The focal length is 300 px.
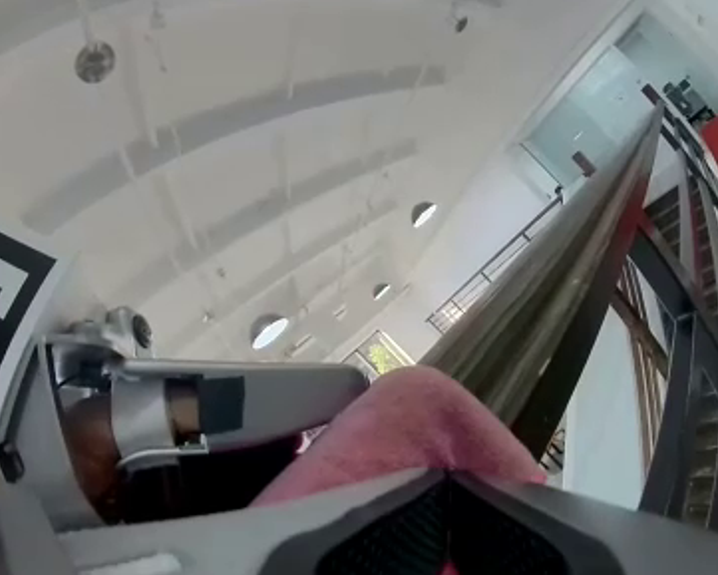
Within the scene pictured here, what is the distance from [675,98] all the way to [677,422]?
618.5 centimetres

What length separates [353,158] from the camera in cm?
398.4

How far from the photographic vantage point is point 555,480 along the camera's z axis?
3.214 meters

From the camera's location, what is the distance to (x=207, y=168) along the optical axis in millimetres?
2809

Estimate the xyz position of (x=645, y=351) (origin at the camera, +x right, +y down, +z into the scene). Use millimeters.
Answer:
(2490, 512, 1824)

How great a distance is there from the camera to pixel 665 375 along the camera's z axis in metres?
1.708

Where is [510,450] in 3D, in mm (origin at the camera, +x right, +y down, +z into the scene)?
(54, 61, 91)

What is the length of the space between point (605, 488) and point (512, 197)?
13.475ft

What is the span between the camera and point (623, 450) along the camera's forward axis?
1387 millimetres

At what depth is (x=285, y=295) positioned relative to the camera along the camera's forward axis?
5188mm

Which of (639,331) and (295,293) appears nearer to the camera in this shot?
(639,331)

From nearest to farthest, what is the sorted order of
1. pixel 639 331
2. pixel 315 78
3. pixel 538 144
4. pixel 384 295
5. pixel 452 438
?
pixel 452 438 → pixel 639 331 → pixel 315 78 → pixel 538 144 → pixel 384 295

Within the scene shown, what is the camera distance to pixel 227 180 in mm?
3058

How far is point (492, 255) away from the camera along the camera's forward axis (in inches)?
196.70

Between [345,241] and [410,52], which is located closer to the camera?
[410,52]

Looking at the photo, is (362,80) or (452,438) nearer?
(452,438)

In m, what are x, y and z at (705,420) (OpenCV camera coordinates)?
(2.746, 1.042, 1.232)

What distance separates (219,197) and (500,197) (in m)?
3.848

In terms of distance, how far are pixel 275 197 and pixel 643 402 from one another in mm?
4316

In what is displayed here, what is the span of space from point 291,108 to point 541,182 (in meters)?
3.852

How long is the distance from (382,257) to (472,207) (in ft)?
7.094

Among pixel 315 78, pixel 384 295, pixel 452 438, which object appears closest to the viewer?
pixel 452 438

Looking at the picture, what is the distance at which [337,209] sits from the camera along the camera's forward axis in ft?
14.922
